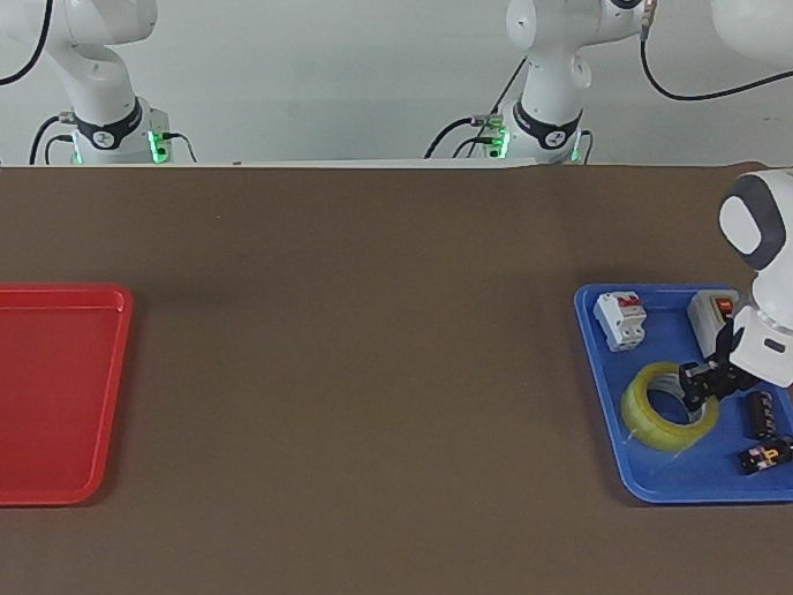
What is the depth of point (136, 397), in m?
0.98
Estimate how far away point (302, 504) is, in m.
0.90
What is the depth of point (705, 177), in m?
1.25
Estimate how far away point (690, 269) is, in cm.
112.3
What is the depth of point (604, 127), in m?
2.01
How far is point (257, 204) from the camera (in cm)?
119.8
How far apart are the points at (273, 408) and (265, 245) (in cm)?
29.7
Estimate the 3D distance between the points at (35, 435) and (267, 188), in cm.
54.5
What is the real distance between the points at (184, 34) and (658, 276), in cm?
122.2
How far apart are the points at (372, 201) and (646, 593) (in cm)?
70.4
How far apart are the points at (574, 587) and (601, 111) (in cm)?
149.7
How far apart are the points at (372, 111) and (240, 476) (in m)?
1.29
